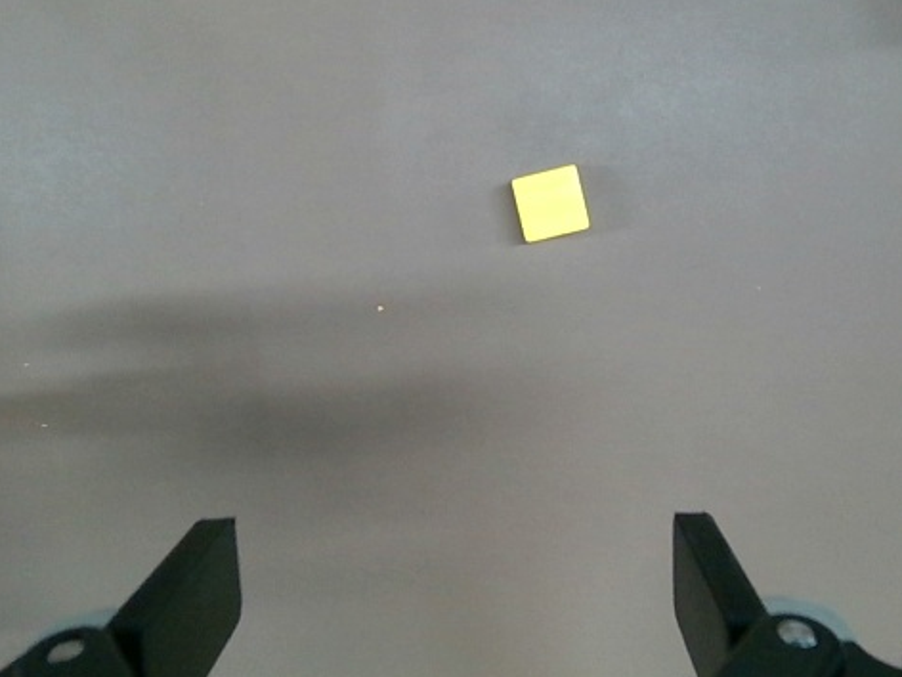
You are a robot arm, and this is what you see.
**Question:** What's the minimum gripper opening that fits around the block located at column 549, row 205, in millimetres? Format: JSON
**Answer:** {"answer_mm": 57}

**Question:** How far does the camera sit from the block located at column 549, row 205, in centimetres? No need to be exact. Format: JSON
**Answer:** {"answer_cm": 56}

